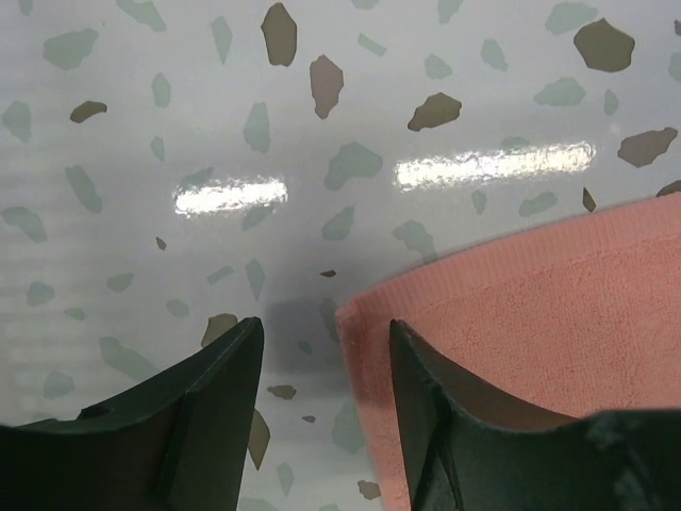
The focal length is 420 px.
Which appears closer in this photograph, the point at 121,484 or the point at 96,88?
the point at 121,484

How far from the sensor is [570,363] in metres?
0.160

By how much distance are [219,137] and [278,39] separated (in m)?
0.040

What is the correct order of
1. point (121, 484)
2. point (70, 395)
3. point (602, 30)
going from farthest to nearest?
point (70, 395) → point (602, 30) → point (121, 484)

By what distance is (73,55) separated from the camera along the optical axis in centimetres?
14.6

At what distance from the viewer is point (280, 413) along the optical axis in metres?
0.167

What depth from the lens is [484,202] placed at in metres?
0.152

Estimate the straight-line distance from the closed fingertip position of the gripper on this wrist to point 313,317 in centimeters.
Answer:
1.3

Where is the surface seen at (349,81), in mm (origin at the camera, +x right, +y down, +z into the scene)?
(1, -63, 146)

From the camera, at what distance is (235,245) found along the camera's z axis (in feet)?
0.513

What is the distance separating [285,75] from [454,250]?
0.088 meters

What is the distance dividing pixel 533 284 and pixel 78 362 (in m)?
0.181

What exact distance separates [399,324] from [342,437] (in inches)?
2.48

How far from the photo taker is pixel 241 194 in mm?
153

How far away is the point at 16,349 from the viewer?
6.51 inches

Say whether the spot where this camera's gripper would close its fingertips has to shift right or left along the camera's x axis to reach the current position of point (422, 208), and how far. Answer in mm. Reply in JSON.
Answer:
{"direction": "right", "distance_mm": 36}

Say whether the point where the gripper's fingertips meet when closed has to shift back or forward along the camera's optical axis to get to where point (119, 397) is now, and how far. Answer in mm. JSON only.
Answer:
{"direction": "back", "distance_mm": 68}

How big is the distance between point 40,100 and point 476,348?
185 mm

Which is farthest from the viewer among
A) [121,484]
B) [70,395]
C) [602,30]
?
[70,395]

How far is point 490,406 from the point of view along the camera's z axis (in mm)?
74

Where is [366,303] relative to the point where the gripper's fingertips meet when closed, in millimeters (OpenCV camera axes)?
(15, -7, 9)

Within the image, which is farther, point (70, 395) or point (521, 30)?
point (70, 395)

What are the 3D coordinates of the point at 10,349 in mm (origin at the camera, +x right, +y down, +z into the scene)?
(-136, 37, 165)

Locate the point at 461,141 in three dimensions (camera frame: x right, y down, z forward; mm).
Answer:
(41, -42, 148)

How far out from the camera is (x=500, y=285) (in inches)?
6.09

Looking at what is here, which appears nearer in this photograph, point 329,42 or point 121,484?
point 121,484

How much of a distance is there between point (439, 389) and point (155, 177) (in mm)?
126
